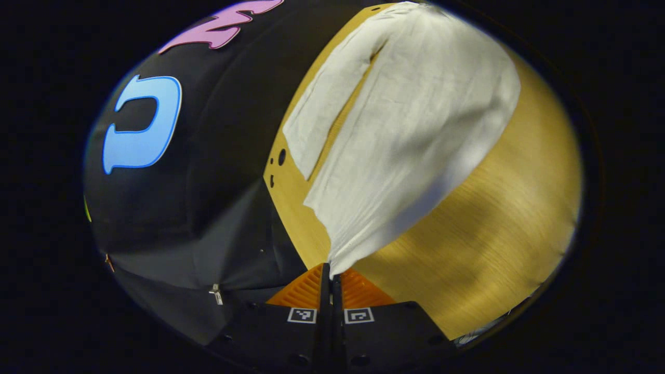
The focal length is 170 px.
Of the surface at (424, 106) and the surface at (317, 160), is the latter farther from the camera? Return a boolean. true
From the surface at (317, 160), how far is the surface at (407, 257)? approximately 24.0 cm
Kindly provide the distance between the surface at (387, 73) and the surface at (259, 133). approximately 42.0 cm
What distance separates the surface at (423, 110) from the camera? approximately 14.1 cm
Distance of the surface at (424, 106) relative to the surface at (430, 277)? approximately 20.4 cm
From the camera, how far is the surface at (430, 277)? approximately 12.5 cm
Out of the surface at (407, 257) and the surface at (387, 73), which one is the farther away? the surface at (387, 73)
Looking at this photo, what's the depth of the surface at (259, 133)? approximately 46.1 cm
